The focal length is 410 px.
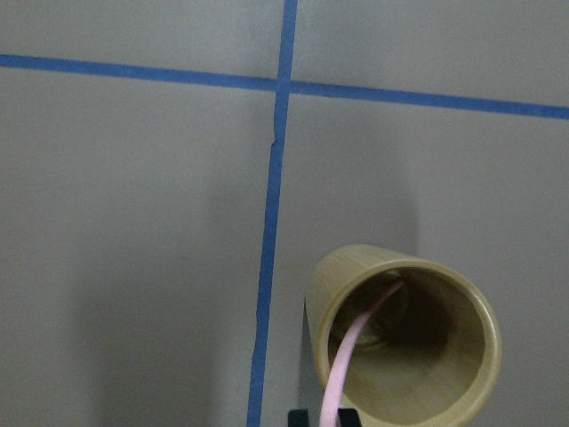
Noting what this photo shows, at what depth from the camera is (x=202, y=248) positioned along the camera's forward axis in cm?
30.9

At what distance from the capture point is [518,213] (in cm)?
31.9

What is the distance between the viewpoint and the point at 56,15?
0.311 m

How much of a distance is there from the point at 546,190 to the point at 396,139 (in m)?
0.125

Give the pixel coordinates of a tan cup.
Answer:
(400, 348)

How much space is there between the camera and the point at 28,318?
30.2 cm

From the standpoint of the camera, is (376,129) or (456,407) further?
(376,129)

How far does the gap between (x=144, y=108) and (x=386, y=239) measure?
0.209 metres

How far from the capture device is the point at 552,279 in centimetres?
31.8

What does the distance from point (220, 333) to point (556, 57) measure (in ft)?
1.113

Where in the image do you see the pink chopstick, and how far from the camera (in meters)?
(339, 364), 0.193 meters

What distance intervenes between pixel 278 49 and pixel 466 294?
0.220 metres

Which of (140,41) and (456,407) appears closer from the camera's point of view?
(456,407)

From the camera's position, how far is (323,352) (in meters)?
0.195

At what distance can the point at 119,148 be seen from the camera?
12.16 inches

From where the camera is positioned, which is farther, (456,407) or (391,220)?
(391,220)

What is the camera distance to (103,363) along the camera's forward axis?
303 mm

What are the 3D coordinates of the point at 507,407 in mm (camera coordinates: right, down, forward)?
(169, 150, 313)

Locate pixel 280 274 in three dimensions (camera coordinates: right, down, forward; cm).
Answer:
(-0.4, 4.7, 31.0)
